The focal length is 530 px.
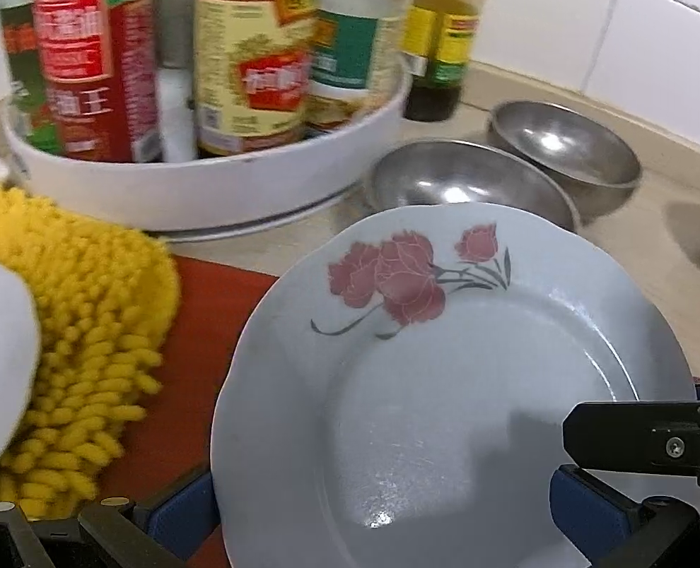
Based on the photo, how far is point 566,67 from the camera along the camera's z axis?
427mm

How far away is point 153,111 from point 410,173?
15.0 cm

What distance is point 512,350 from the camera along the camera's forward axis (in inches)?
6.39

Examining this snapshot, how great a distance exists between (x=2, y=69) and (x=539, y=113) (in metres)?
0.435

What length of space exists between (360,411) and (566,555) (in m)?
0.078

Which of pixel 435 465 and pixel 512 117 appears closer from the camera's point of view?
pixel 435 465

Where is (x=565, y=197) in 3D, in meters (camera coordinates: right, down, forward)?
(0.121, -0.052, 0.279)

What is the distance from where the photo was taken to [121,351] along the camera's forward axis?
0.738 ft

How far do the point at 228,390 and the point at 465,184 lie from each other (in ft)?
0.694

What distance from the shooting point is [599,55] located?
406 millimetres

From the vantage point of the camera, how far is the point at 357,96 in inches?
11.88

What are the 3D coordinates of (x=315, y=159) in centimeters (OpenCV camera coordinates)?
(-2.0, -6.9, 28.4)

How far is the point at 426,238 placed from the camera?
166 mm

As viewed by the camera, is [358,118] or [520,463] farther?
[358,118]

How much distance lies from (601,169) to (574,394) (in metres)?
0.252

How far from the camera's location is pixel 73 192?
0.266 meters

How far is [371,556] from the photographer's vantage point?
0.129 metres

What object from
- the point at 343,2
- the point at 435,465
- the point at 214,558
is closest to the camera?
the point at 435,465

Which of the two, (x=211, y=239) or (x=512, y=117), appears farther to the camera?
(x=512, y=117)

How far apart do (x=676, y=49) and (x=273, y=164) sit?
0.371m

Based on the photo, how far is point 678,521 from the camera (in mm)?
74

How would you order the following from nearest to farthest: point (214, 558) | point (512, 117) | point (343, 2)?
1. point (214, 558)
2. point (343, 2)
3. point (512, 117)

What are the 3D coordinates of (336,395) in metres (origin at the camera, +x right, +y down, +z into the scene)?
(-0.004, 0.032, 0.148)
